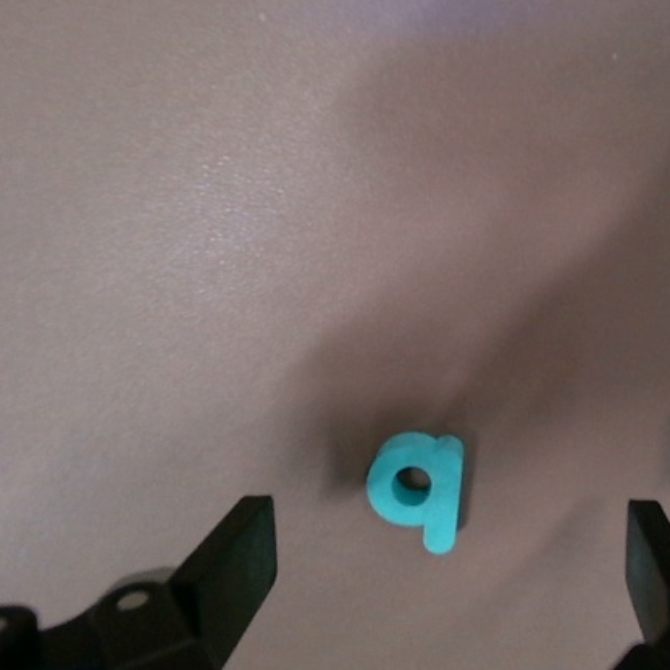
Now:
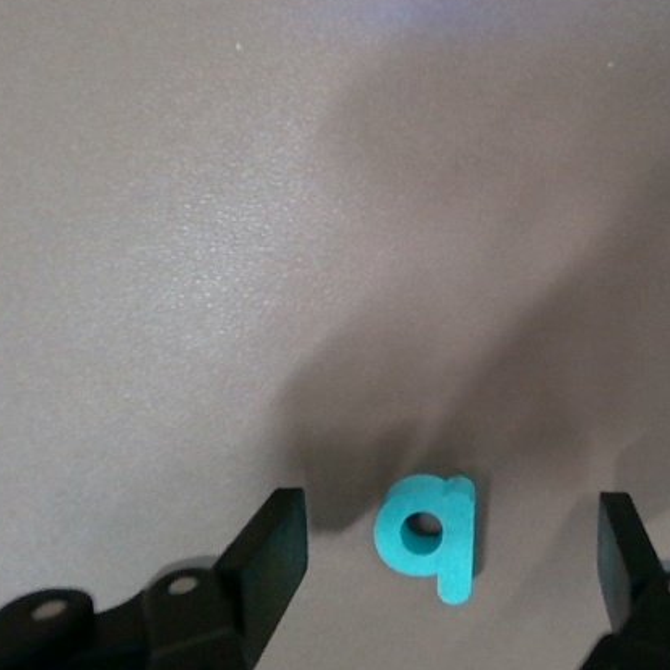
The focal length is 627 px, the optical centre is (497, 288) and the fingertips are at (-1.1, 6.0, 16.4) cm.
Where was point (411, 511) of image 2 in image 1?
[402, 465]
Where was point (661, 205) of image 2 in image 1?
[654, 192]
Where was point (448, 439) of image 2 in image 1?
[442, 402]
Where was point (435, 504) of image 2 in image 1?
[425, 460]
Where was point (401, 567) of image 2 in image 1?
[390, 517]
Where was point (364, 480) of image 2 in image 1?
[360, 434]
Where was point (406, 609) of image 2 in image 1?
[392, 556]
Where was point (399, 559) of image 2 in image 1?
[389, 509]
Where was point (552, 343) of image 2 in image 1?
[550, 318]
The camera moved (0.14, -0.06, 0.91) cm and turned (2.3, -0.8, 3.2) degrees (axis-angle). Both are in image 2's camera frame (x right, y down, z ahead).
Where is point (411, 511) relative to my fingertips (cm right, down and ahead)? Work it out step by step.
In image 1: (402, 465)
Lens distortion: small, but there's too little parallax to triangulate reliably
Estimated depth ~ 15.0 cm
Right of the camera = (x - centre x) * depth / focal length = (411 - 497) * 15.0 / 627 = -2.1 cm
Down from the camera = (y - centre y) * depth / focal length = (511 - 288) * 15.0 / 627 = 5.3 cm
From the fingertips = (right, down, depth) - fingertips = (-2.1, 5.3, 15.0) - (-1.1, 6.0, 16.4) = (-1.0, -0.7, -1.4) cm
Is that point where the fingertips would close? yes
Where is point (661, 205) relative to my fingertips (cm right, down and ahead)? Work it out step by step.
In image 1: (654, 192)
Lens distortion: small
Corrected for the turn = (654, 192) rotated by (-2.3, 0.8, -3.2) degrees = (658, 208)
Parallax in x = 658 - 661 = -3 px, too small to triangulate
Estimated depth ~ 14.4 cm
Right of the camera = (x - centre x) * depth / focal length = (661 - 497) * 14.4 / 627 = 3.8 cm
Down from the camera = (y - centre y) * depth / focal length = (205 - 288) * 14.4 / 627 = -1.9 cm
From the fingertips = (right, down, depth) - fingertips = (3.8, -1.9, 14.4) - (-1.1, 6.0, 16.4) = (4.9, -7.9, -2.0) cm
Is that point where the fingertips would close? no
